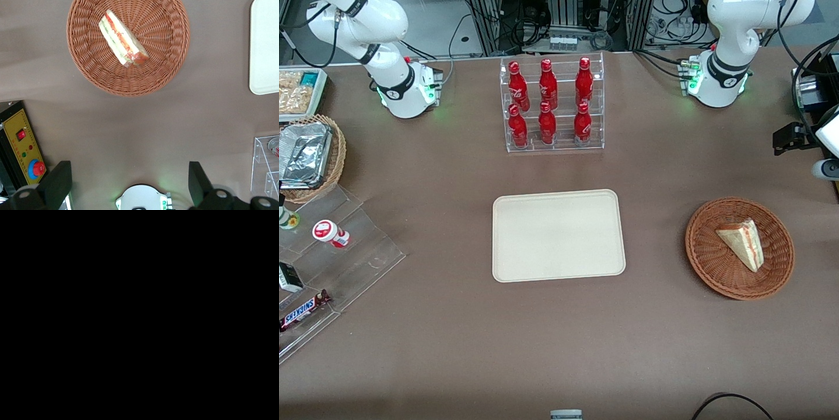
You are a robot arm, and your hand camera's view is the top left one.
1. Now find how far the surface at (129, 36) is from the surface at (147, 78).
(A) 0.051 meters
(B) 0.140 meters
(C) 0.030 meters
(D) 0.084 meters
B
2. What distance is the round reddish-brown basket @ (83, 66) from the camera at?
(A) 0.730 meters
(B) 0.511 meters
B
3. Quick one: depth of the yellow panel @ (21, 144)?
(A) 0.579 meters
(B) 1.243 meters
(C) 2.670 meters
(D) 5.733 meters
A
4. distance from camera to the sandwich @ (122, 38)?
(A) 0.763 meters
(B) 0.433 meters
B
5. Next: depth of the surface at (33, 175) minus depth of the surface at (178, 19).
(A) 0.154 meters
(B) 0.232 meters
A
